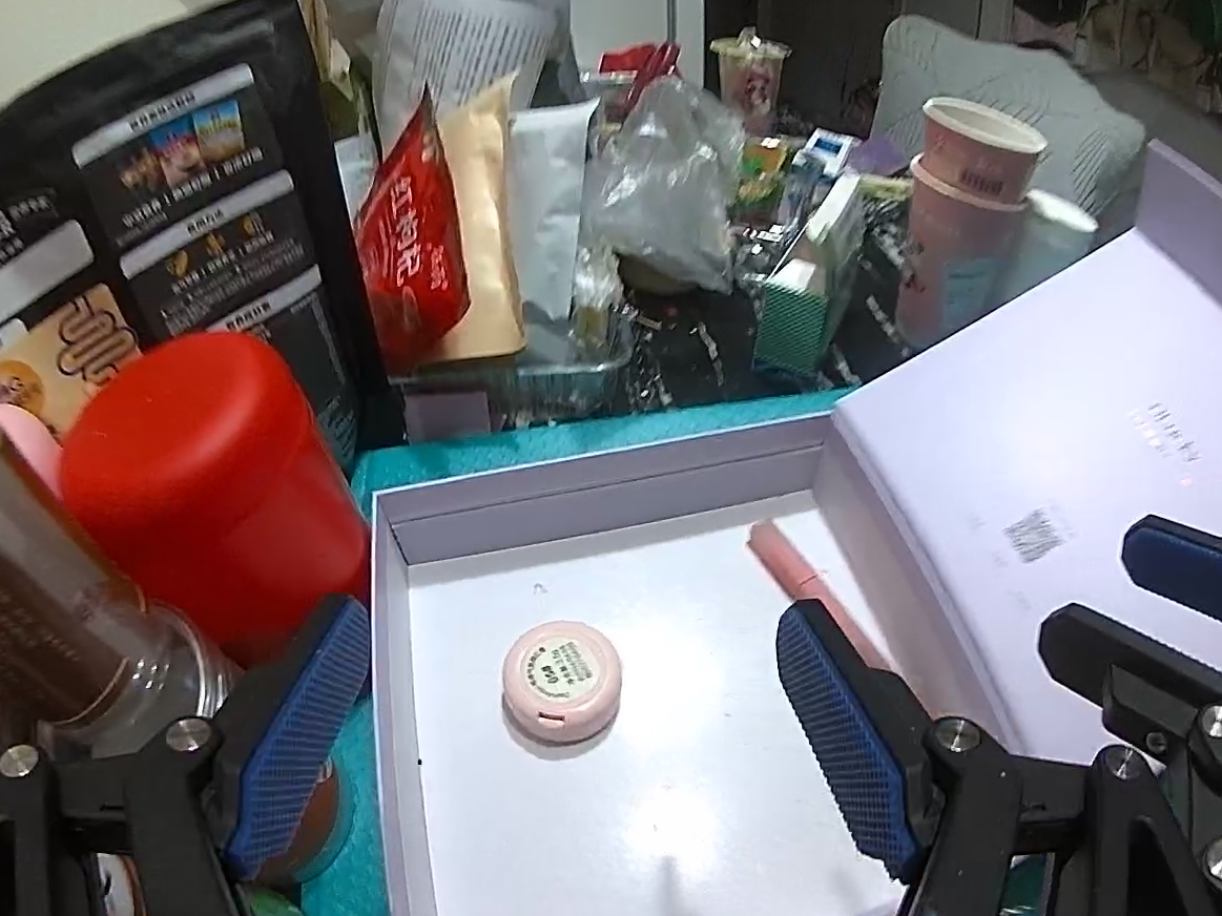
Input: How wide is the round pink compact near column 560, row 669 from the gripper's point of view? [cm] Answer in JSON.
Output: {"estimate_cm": 4.7}
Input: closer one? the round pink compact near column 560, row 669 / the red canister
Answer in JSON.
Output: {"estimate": "red canister"}
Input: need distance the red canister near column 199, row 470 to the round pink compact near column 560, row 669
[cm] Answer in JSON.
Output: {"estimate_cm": 15.7}
